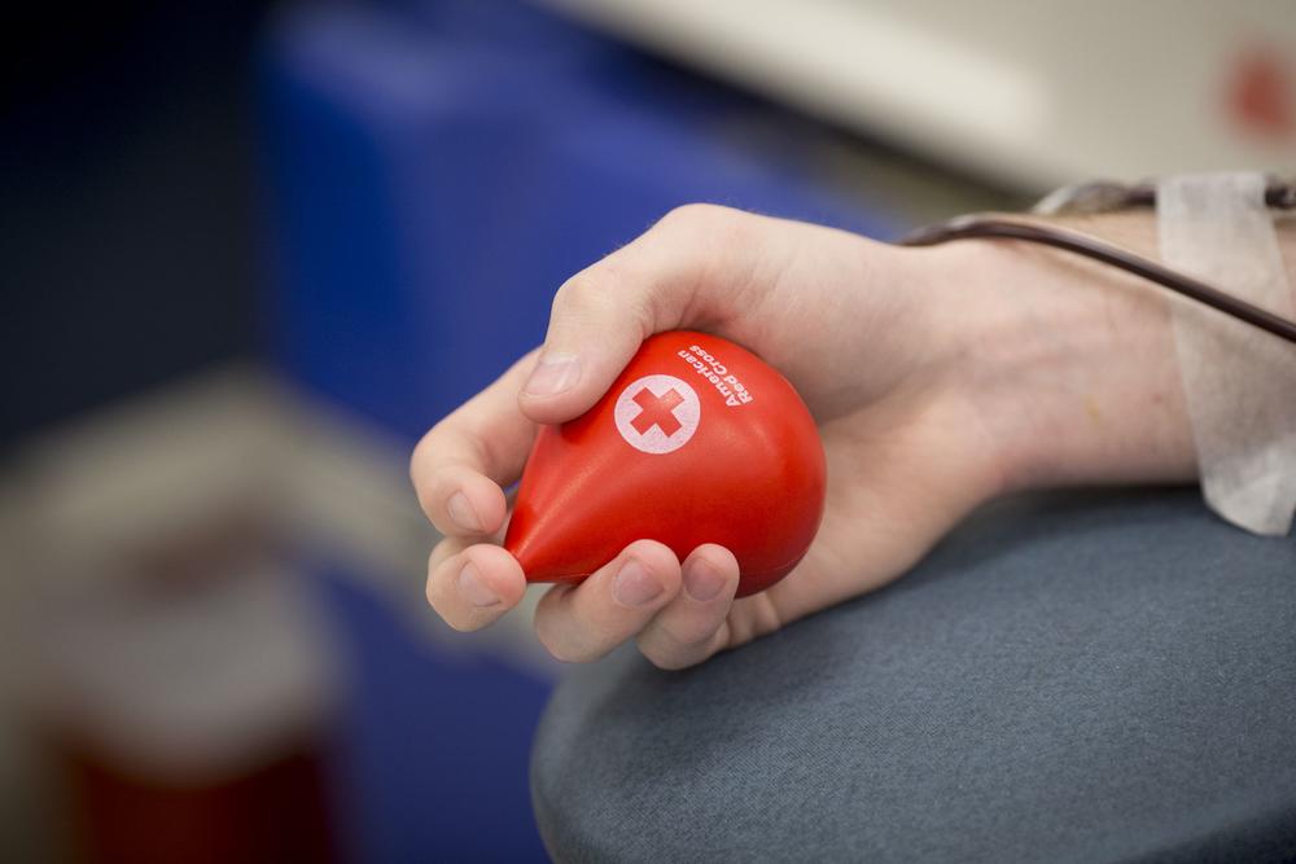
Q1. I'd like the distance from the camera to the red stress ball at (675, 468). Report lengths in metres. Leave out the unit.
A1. 0.489

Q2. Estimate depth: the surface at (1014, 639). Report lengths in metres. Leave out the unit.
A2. 0.503

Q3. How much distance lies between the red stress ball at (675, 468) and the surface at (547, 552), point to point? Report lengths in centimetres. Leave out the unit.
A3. 3.8

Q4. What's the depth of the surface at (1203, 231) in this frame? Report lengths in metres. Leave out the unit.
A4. 0.568

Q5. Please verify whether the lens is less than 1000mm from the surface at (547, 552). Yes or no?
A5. Yes

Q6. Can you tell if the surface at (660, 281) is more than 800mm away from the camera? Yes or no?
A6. No

